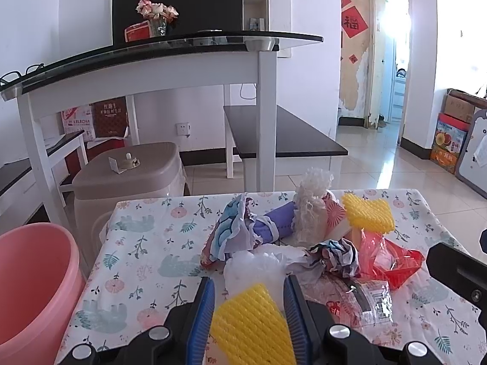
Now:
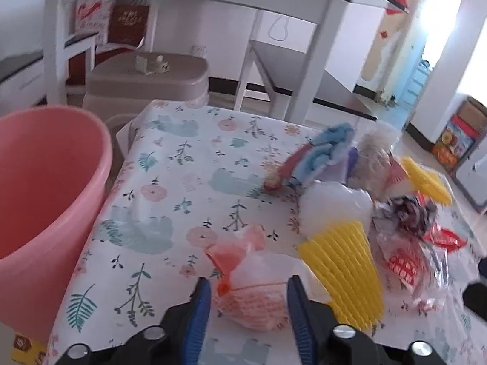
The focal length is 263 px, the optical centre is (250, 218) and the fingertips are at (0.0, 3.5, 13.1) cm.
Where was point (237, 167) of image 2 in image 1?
[183, 250]
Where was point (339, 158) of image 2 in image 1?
[237, 231]
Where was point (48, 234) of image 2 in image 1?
[41, 319]
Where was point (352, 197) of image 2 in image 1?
[255, 262]
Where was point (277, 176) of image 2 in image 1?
[205, 255]
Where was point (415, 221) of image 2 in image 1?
[333, 266]
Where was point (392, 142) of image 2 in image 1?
[326, 186]
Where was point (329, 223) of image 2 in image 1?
[237, 291]
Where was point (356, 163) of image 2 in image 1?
[293, 218]
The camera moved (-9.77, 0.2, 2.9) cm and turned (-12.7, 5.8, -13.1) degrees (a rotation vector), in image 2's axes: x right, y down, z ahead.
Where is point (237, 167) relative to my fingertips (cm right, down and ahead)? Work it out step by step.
Match in image 1: (183, 250)
Lens distortion: small
Without the rotation = (183, 250) rotated by (12.7, -5.8, 13.1) degrees = (155, 172)
Shift in x = 155 - 237 = -82 px
Pixels from centre = 155 - 250 = -95 px
Depth = (focal length * move right - pixels from centre * move ahead) / shift = (263 * (-9.77) - (-95) * 2.9) / (-82) = (-2569.51 - (-275.5)) / (-82) = -2294.01 / (-82) = 28.0 cm
Right of the camera = (x - centre x) * depth / focal length = (237 - 250) * 28.0 / 263 = -1.4 cm
Down from the camera = (y - centre y) * depth / focal length = (167 - 218) * 28.0 / 263 = -5.4 cm
Offset = (right, down, depth) - fingertips = (-1.4, -5.4, 28.0) - (0.0, 3.5, 13.1) = (-1.4, -8.9, 14.9) cm
Between the fingers? no
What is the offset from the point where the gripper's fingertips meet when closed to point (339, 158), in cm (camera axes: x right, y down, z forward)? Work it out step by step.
Match in image 1: (237, 231)
Lens distortion: small
Without the rotation = (237, 231) rotated by (12.7, -5.8, 13.1) degrees = (214, 166)
Shift in x = 214 - 339 = -125 px
Pixels from centre = 214 - 250 = -36 px
Depth = (focal length * move right - pixels from centre * move ahead) / shift = (263 * (-9.77) - (-36) * 2.9) / (-125) = (-2569.51 - (-104.4)) / (-125) = -2465.11 / (-125) = 19.7 cm
Right of the camera ≈ 7.1 cm
Down from the camera ≈ -4.8 cm
Offset = (right, down, depth) - fingertips = (7.1, -4.8, 19.7) - (0.0, 3.5, 13.1) = (7.1, -8.3, 6.6) cm
Between the fingers? no
